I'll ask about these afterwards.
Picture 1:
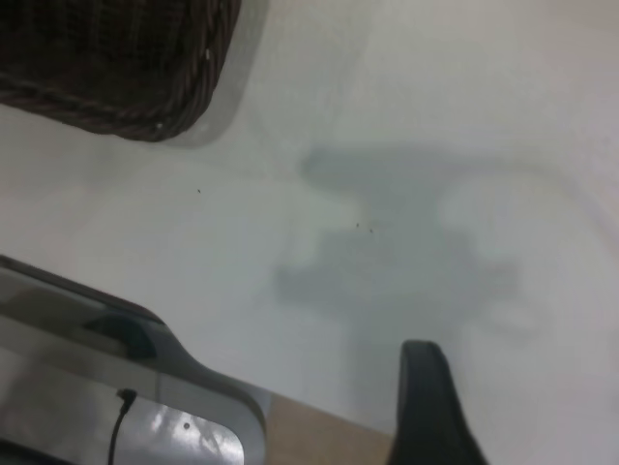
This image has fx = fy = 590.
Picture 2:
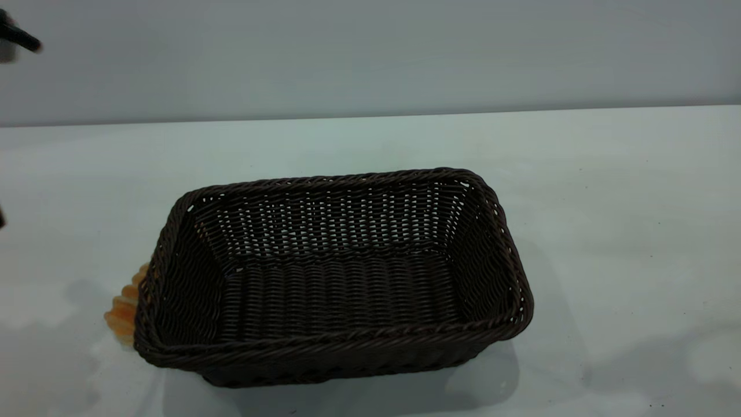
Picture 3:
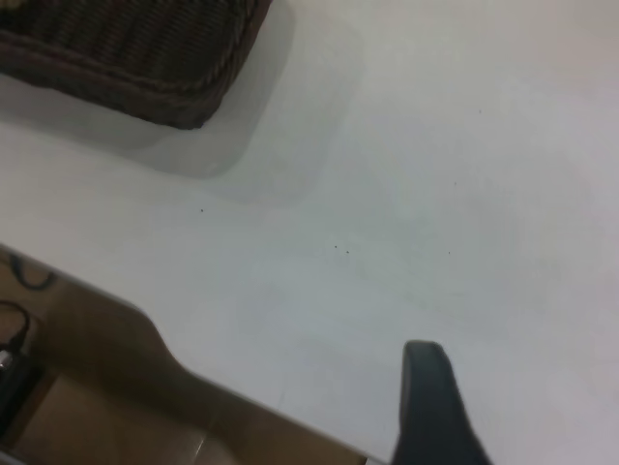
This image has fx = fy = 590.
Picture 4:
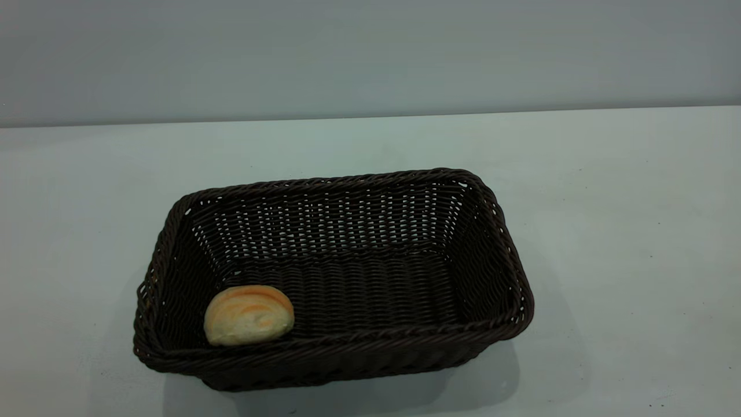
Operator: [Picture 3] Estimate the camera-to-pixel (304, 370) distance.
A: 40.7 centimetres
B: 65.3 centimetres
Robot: A
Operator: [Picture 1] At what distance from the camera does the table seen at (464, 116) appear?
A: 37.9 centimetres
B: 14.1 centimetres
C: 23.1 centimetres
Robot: A
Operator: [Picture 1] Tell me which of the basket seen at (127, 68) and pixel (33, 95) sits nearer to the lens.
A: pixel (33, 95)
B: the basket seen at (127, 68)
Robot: A
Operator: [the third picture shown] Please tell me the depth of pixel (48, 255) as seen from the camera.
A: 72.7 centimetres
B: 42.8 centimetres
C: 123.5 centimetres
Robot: B
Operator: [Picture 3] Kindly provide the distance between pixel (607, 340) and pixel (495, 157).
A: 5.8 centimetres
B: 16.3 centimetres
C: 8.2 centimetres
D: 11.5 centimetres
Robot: B
